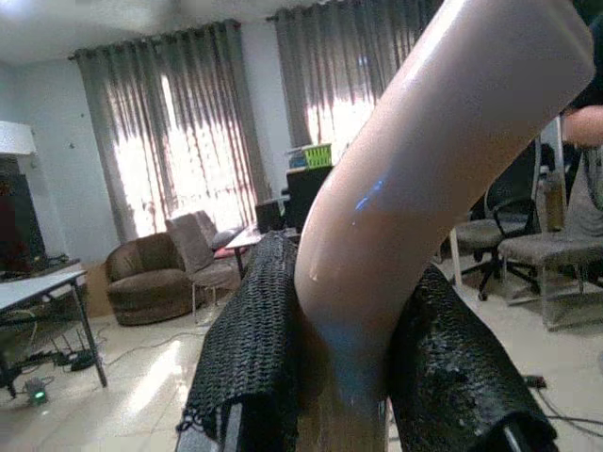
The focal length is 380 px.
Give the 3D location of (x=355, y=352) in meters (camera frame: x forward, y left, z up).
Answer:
(0.065, -0.009, -0.022)

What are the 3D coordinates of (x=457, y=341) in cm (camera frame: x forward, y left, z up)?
(5.8, -2.4, -1.8)

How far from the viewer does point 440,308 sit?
0.212ft

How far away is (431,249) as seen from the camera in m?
0.063

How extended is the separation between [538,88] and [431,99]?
0.016 metres

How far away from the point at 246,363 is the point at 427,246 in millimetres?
33

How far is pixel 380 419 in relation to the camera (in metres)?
0.076

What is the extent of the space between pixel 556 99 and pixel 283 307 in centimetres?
5.3

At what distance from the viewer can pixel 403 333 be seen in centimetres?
6.6

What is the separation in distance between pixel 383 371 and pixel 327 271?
23mm

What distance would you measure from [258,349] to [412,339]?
0.085ft

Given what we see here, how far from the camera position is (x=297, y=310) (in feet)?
0.208

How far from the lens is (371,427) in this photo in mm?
75

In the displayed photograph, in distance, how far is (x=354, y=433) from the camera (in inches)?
2.90

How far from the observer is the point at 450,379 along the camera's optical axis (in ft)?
0.176

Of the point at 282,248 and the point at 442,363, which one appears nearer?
the point at 442,363

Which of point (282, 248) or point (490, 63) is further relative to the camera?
point (282, 248)

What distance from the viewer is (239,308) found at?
61mm

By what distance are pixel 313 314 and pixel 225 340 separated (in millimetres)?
15

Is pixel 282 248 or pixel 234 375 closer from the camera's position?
pixel 234 375

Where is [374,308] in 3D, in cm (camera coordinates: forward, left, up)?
(6.2, -1.2, -1.4)
